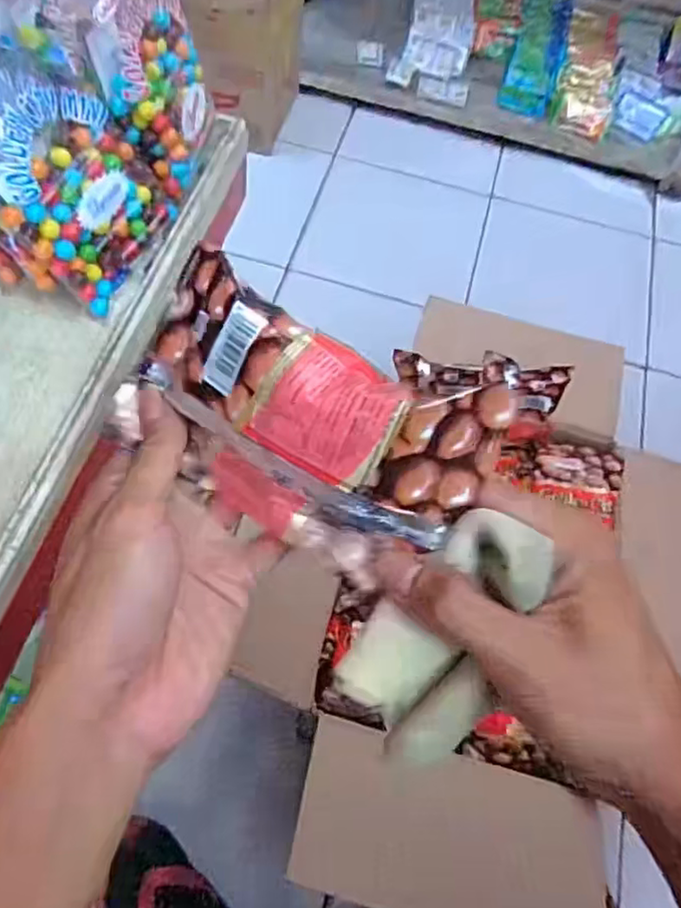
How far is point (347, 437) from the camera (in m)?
0.225
